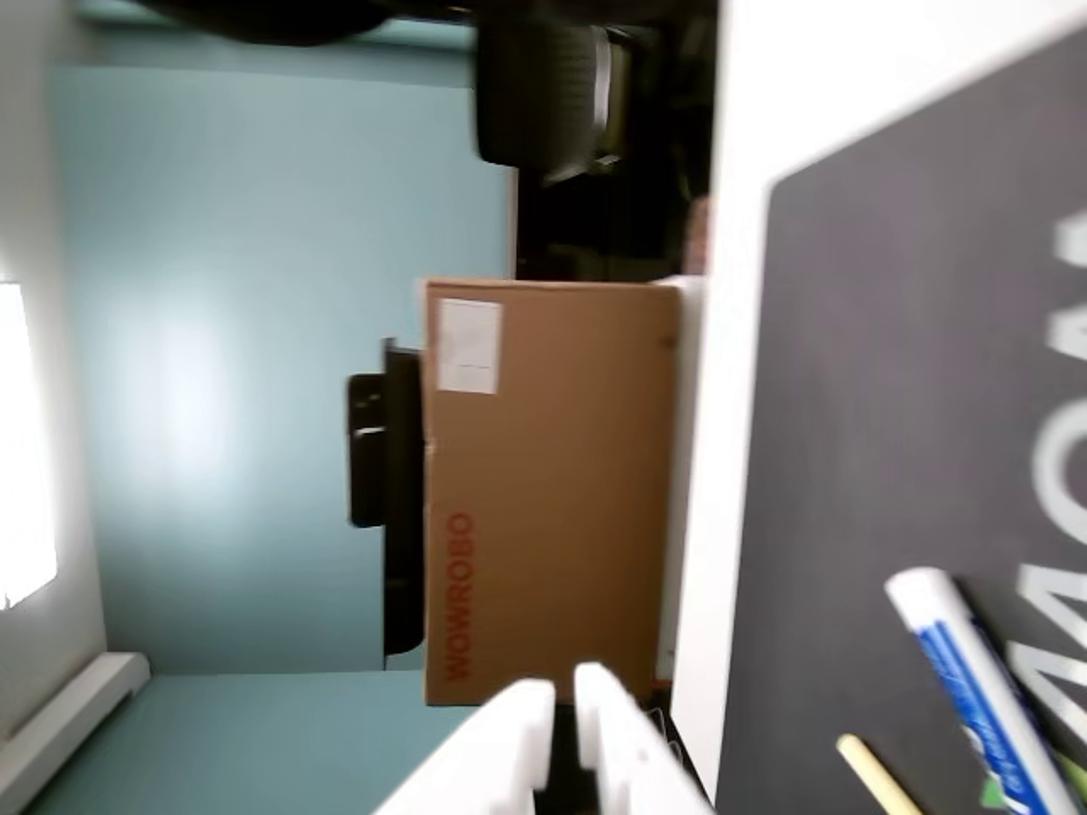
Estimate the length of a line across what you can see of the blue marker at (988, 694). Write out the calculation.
Actual size: about 1.6 cm
Endpoints: (959, 712), (1010, 683)
Apparent size = sqrt((1010 - 959)^2 + (712 - 683)^2) = 59 px
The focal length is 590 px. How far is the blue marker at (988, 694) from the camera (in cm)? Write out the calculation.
Depth = focal length * actual size / apparent size = 590 * 1.6 / 59 = 16.0 cm
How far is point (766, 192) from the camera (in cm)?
30.3
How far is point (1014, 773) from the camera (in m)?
0.151
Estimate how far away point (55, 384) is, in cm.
174.5
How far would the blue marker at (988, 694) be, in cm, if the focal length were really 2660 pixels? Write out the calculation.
Depth = focal length * actual size / apparent size = 2660 * 1.6 / 59 = 72.1 cm
